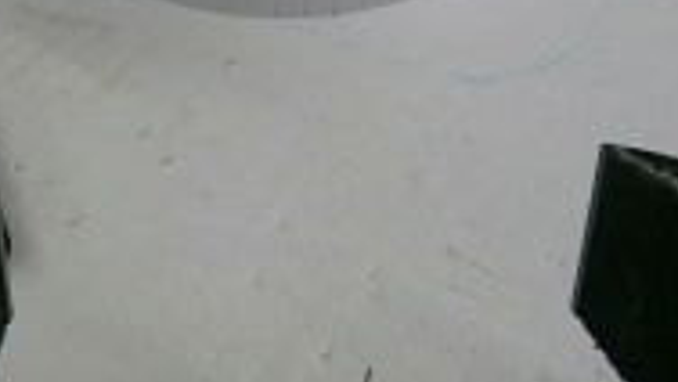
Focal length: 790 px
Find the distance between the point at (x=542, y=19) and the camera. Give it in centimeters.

26.8

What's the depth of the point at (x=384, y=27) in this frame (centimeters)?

26.7

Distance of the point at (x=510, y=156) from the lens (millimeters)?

220

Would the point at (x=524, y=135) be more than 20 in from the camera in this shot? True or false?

False

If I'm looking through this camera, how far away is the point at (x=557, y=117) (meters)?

0.232

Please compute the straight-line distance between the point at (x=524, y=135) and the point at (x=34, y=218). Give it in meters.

0.137

